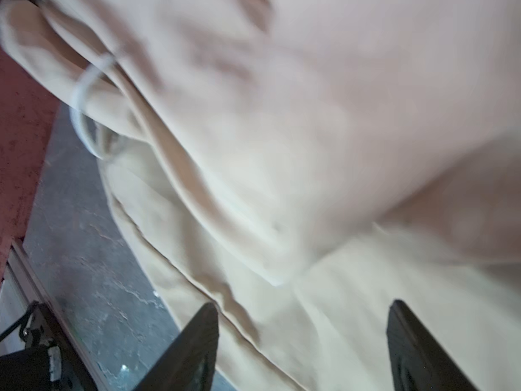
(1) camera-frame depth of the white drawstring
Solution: 214 mm
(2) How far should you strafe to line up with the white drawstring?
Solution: 149 mm left
